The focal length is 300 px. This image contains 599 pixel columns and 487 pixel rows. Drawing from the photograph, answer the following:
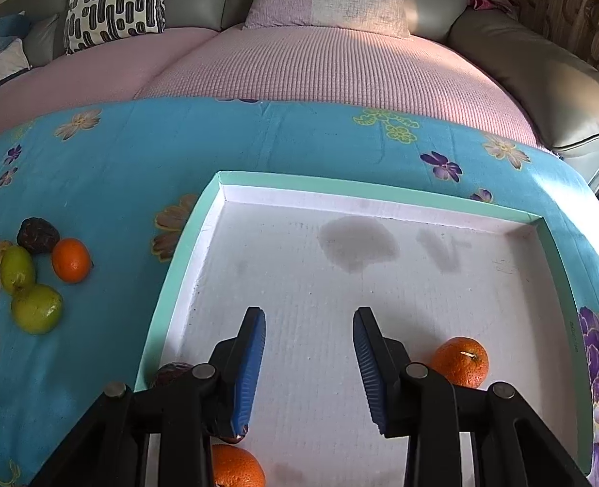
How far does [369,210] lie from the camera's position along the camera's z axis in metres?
0.226

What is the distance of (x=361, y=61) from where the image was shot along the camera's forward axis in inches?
16.61

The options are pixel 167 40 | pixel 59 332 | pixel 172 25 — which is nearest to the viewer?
pixel 59 332

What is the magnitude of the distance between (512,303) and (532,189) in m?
0.178

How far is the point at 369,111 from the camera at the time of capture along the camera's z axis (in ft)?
1.093

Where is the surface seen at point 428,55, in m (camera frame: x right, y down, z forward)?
(0.264, -0.390, 0.483)

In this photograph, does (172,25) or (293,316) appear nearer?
(293,316)

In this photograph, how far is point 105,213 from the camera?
231 mm

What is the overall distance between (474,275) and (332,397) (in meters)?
0.140

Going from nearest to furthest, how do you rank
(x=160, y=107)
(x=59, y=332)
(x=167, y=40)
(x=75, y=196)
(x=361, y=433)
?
(x=361, y=433) → (x=59, y=332) → (x=75, y=196) → (x=160, y=107) → (x=167, y=40)

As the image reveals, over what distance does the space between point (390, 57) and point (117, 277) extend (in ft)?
1.731

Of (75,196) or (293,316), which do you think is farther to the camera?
(75,196)

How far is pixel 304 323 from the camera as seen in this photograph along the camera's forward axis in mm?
179

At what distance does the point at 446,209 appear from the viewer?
217mm

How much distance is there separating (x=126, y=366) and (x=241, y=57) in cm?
49.4

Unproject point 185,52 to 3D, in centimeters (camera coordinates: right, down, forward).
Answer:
(-29.0, -47.6, 59.3)

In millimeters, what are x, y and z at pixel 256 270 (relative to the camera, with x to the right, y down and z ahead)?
(-29, 19, 199)

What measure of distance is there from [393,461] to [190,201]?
244 mm

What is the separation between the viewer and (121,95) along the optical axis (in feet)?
1.412

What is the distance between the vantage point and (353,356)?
0.548ft

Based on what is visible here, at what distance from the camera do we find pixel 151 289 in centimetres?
19.1

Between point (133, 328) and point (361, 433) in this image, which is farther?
point (133, 328)

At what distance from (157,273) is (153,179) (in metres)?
0.108
